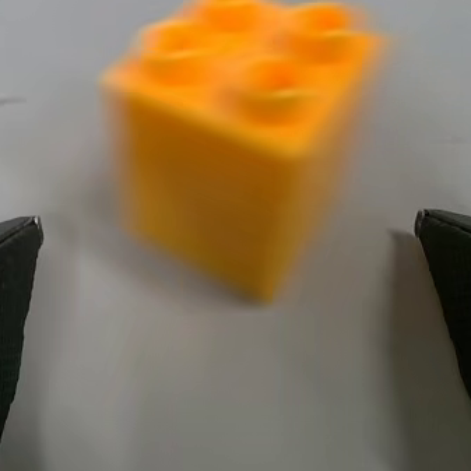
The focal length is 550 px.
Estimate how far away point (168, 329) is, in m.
0.094
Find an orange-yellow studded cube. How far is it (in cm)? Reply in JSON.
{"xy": [234, 95], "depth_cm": 7.5}
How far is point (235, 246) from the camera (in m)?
0.084
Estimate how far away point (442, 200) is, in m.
0.107
